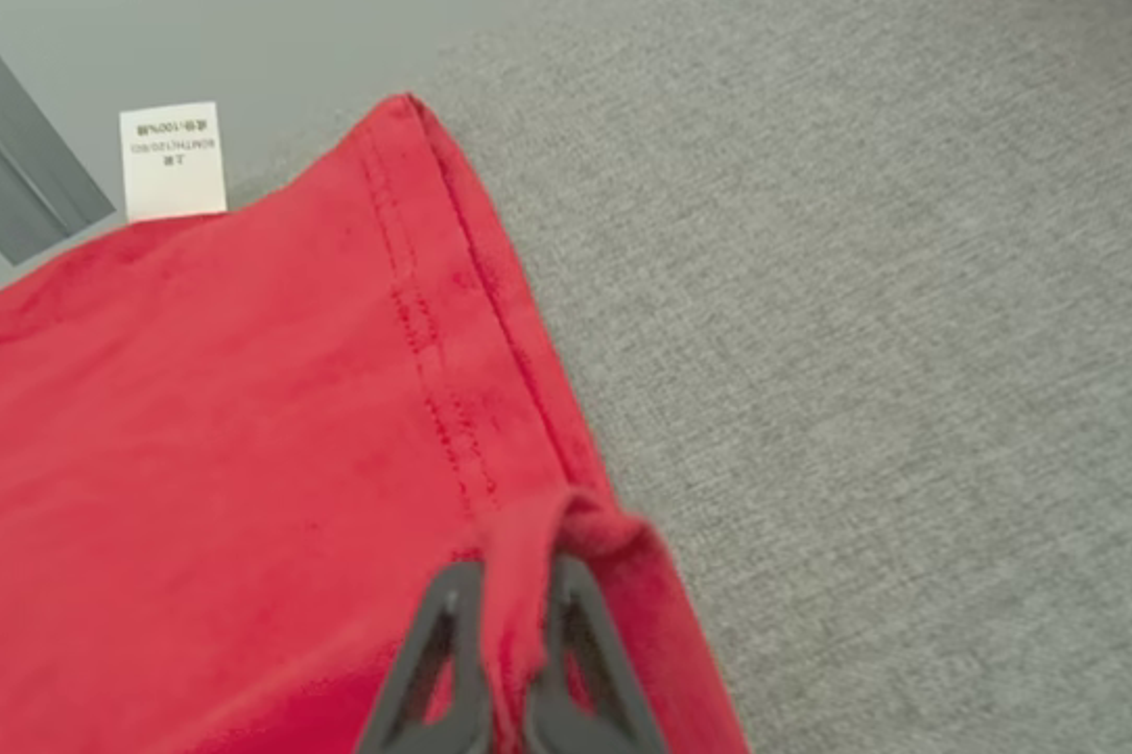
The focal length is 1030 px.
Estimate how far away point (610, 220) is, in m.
0.213
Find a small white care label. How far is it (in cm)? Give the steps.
Position in the image: (176, 163)
Edge pixels: (166, 108), (177, 216)
Size in pixels = √((177 - 166)² + (216 - 108)²) = 109 px
True size ≈ 3.0 cm
Distance from the camera = focal length · true size / size in pixels = 1030 · 3.0 / 109 = 28.3 cm
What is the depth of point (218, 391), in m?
0.216
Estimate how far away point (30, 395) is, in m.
0.244
